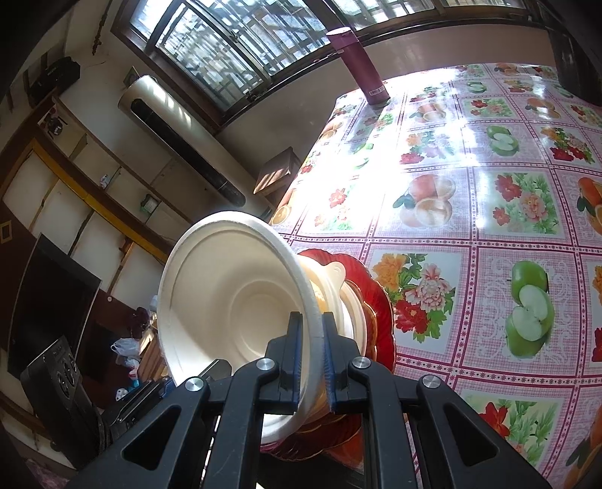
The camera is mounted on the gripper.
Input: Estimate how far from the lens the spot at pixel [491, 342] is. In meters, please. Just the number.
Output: 0.130
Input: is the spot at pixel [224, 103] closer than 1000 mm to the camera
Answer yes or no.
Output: no
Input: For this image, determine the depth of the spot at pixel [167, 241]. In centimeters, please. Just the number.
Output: 169.5
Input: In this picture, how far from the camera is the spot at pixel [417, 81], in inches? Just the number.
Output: 16.9
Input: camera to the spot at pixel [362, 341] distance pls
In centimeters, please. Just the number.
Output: 15.1
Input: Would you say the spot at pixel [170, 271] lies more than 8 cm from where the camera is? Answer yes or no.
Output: yes
